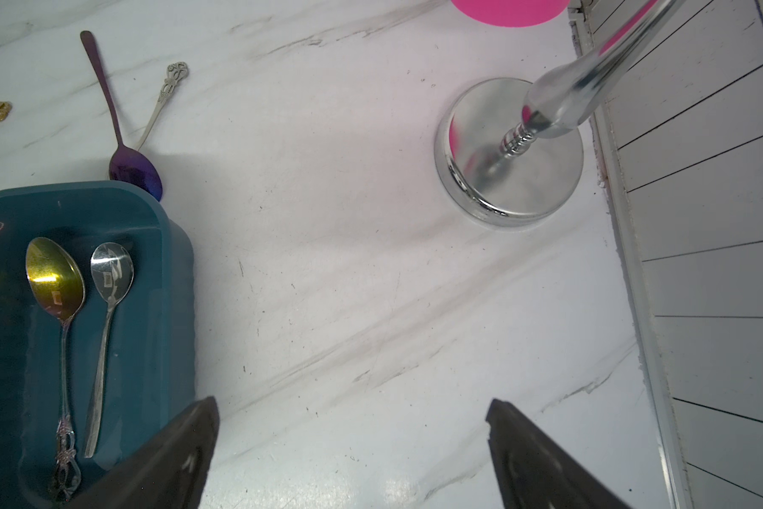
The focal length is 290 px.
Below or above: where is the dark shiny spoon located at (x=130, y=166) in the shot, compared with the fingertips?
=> In the shot, the dark shiny spoon located at (x=130, y=166) is above the fingertips.
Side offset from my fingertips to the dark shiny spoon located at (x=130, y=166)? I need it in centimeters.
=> Looks like 21.1 centimeters left.
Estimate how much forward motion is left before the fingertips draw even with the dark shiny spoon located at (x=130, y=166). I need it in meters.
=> Something like 0.210 meters.
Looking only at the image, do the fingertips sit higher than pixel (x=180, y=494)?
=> Yes.
